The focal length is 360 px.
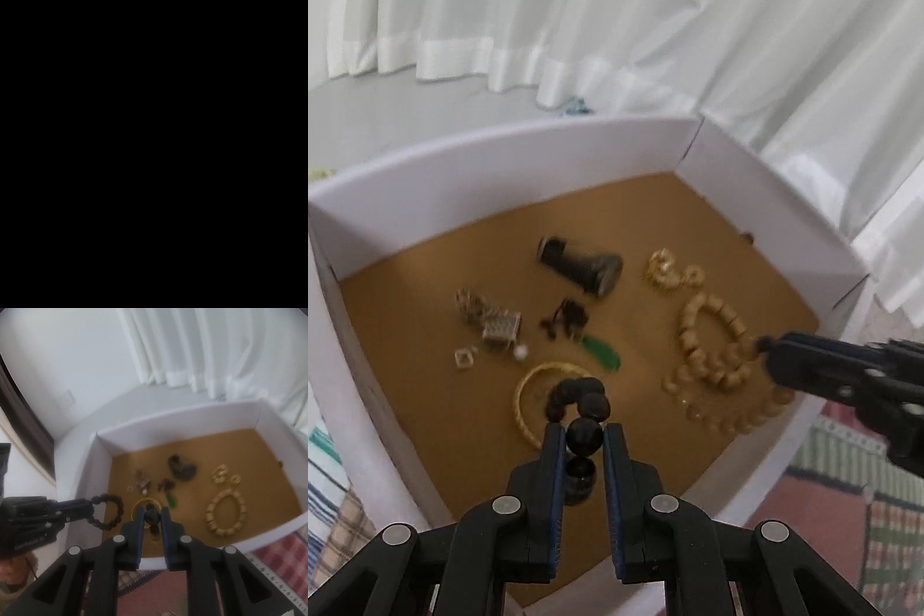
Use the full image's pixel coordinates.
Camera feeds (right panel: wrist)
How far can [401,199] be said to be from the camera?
22.6 cm

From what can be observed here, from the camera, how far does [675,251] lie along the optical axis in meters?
0.375

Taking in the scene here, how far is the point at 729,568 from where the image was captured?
6.1cm

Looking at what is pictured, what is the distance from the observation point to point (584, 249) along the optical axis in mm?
331

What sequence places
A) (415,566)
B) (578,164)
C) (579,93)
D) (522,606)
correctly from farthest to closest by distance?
1. (579,93)
2. (578,164)
3. (522,606)
4. (415,566)

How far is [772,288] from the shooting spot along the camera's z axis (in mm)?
402

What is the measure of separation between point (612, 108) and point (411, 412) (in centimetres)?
49.9

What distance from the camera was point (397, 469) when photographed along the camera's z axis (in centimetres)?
10.4

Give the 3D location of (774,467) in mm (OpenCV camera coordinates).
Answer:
(82, 77, 154)

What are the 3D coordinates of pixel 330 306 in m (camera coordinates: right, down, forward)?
(-0.141, -0.005, 0.137)

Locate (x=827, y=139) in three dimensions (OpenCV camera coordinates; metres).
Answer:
(0.367, -0.294, 0.484)

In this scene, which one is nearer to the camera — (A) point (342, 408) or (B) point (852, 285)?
(A) point (342, 408)

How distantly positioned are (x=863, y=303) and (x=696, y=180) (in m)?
0.274

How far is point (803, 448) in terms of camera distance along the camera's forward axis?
28.5 cm

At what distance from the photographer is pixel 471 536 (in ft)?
0.191

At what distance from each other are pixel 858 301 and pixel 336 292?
44.0 cm

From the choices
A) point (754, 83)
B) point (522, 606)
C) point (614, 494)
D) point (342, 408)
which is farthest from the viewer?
point (754, 83)

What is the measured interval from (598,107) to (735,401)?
468 millimetres

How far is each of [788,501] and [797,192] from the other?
0.330 m

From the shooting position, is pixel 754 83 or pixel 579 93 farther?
pixel 579 93

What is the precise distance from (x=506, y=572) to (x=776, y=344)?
126 mm

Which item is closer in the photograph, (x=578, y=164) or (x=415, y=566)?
(x=415, y=566)

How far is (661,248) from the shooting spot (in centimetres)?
36.8
